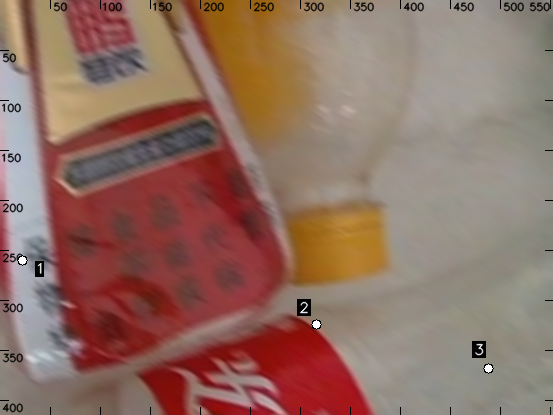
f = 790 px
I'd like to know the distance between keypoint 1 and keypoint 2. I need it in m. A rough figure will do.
0.08 metres
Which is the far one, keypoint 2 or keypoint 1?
Keypoint 2
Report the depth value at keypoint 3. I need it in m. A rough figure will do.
0.22 metres
